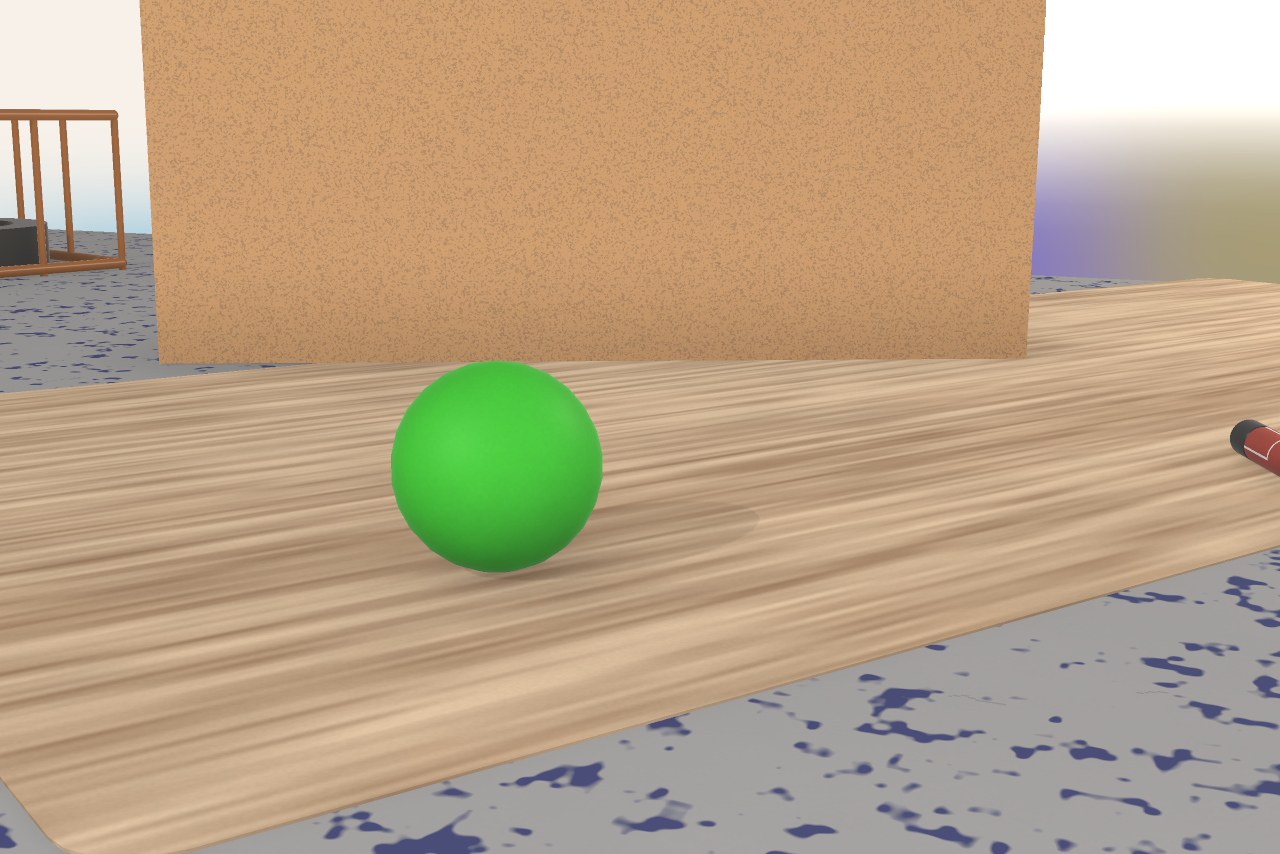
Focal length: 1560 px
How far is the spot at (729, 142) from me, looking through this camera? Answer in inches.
20.8in.

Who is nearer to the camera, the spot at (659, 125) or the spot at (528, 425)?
The spot at (528, 425) is nearer the lens.

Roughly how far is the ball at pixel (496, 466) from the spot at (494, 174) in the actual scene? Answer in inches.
10.6in

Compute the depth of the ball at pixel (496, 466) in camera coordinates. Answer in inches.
Roughly 10.7in.

